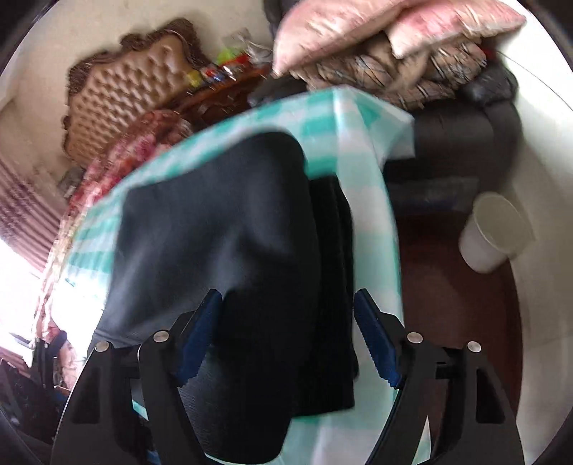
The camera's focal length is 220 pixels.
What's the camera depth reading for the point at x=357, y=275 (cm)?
17.3 cm
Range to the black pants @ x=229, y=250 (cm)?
13.9 cm
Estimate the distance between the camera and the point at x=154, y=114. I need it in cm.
114.1 cm
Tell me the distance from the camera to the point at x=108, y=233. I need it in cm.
46.4 cm
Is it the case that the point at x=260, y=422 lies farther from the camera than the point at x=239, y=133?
no
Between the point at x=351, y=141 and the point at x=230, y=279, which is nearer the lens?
the point at x=230, y=279
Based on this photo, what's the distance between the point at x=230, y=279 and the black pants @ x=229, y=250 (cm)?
2.2 cm
